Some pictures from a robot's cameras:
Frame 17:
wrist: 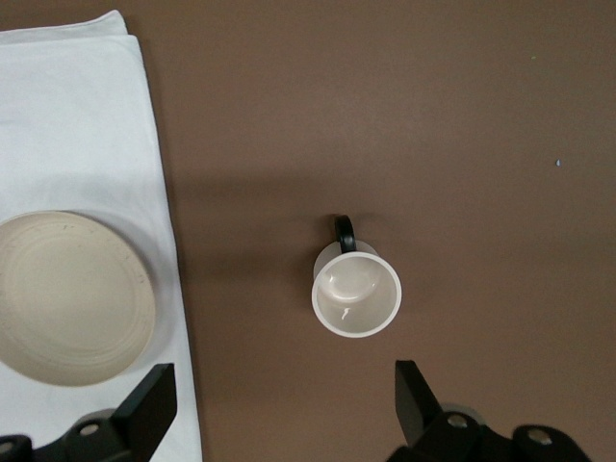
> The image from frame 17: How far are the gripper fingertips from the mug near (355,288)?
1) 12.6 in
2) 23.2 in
1
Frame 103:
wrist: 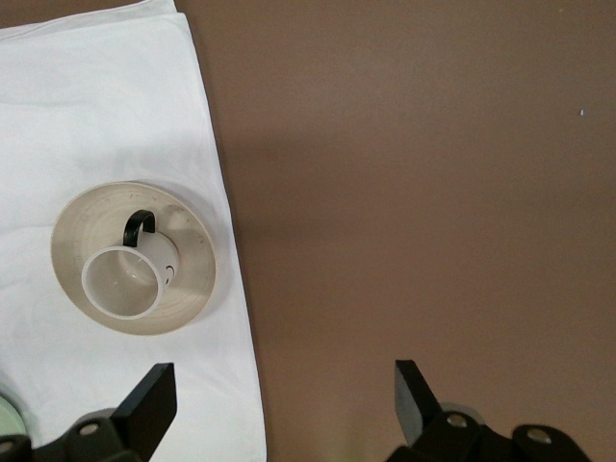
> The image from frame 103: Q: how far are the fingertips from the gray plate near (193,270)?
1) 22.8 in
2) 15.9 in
2
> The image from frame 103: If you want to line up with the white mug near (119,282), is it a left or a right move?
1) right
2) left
2
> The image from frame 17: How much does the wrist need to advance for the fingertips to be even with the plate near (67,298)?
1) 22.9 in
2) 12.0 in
2
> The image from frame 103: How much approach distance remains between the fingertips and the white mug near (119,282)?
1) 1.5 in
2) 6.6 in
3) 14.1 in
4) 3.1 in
3
